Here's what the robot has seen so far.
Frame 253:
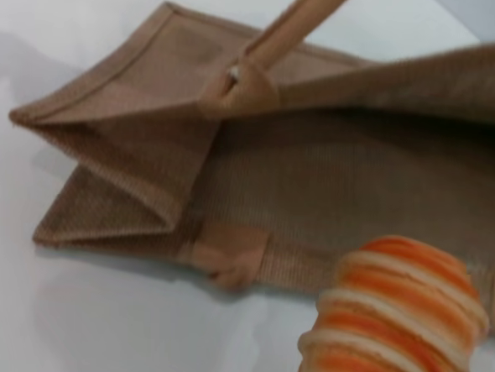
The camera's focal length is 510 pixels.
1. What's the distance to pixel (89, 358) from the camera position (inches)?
9.2 inches.
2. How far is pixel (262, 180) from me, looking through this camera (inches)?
12.2 inches.
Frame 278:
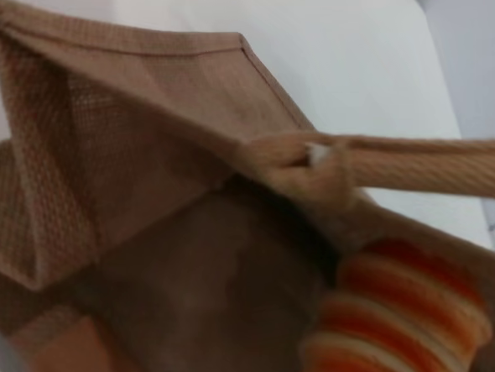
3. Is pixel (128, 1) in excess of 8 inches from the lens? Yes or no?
Yes.
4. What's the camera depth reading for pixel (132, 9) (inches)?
13.0 inches.
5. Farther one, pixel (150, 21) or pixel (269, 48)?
Pixel (269, 48).
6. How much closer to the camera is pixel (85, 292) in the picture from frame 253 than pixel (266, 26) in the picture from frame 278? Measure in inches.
6.4 inches.
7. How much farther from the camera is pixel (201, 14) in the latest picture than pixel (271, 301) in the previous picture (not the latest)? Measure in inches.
4.2 inches.
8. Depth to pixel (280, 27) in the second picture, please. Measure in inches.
16.9 inches.
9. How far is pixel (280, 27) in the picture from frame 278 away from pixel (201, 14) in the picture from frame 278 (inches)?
3.3 inches.
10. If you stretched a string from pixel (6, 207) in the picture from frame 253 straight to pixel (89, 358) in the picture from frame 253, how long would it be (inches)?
4.0 inches.
